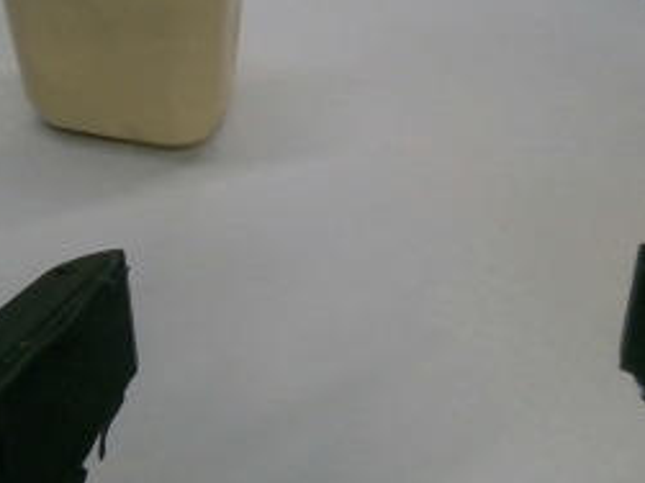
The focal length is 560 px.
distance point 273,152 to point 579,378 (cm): 16.1
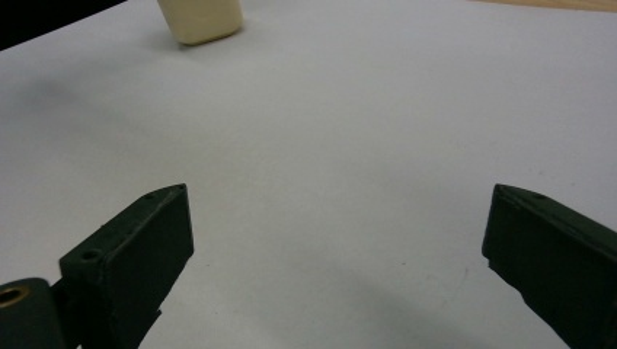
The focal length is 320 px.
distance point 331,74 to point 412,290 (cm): 19.5
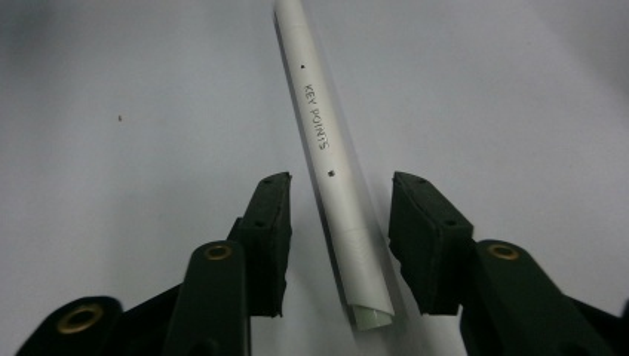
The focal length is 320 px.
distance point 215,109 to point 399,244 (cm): 9.1
